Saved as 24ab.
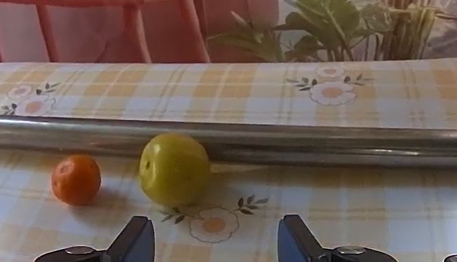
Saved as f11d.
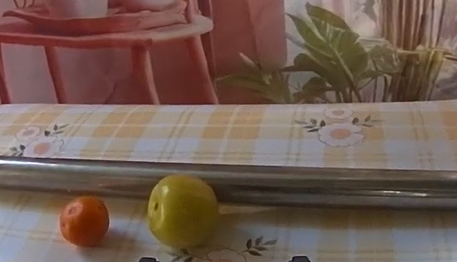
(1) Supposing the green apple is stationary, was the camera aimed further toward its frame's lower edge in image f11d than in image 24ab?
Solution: no
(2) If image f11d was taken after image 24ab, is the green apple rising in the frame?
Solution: no
